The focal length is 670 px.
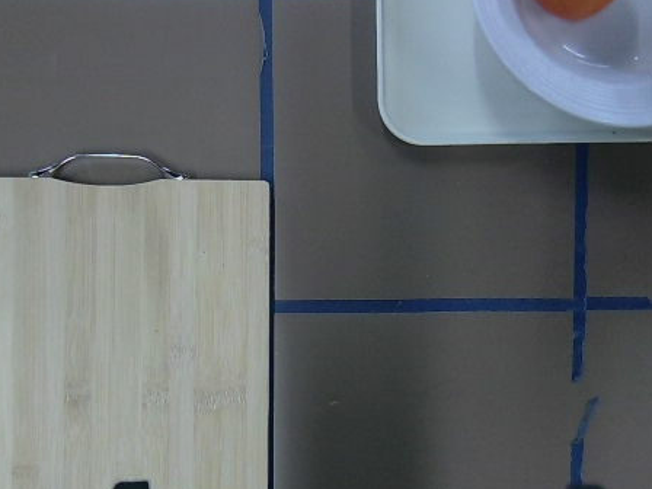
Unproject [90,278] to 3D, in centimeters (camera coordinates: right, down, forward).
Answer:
(-17.3, 2.5, 48.7)

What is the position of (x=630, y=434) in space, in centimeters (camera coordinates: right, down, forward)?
(23.4, 14.6, 52.5)

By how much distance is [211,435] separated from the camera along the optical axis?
0.493 metres

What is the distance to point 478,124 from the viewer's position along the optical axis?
1.706 ft

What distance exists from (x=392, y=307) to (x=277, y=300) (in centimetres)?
8.7

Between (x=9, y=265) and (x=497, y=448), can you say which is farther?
(x=497, y=448)

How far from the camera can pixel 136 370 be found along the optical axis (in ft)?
1.604

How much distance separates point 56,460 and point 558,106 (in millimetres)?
446

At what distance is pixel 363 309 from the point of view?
1.679ft

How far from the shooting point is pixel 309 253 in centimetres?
50.9

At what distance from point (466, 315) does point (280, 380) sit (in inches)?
5.90

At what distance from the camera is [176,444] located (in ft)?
1.609

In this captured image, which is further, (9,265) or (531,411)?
(531,411)

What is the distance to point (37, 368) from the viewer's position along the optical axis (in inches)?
19.00

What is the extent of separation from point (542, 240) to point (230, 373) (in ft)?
0.841

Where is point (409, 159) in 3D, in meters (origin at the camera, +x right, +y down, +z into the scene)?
(0.063, -0.064, 0.517)

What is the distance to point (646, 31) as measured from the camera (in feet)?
1.749

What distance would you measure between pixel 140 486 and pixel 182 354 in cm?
36.0

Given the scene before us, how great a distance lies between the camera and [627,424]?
52.5 cm

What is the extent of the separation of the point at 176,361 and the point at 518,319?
10.24 inches

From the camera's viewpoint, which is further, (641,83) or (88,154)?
(641,83)
